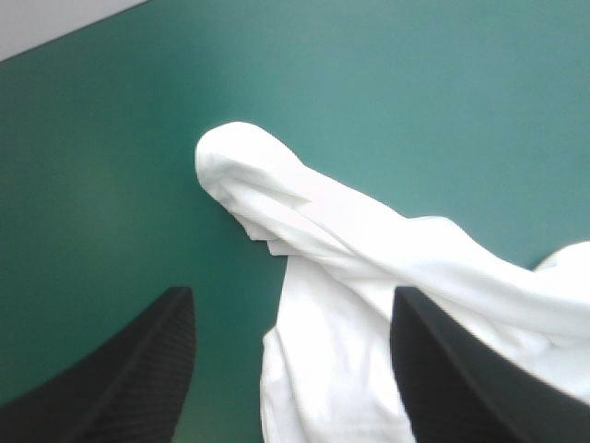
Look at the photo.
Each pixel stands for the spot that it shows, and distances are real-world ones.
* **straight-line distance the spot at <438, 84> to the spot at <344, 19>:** 9.2 cm
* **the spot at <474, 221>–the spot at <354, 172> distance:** 8.8 cm
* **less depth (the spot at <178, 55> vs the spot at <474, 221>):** the spot at <474, 221>
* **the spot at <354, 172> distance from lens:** 33.2 cm
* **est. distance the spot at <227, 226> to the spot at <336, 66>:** 15.0 cm
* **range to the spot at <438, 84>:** 34.0 cm
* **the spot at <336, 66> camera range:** 35.6 cm
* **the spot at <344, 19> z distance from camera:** 36.5 cm
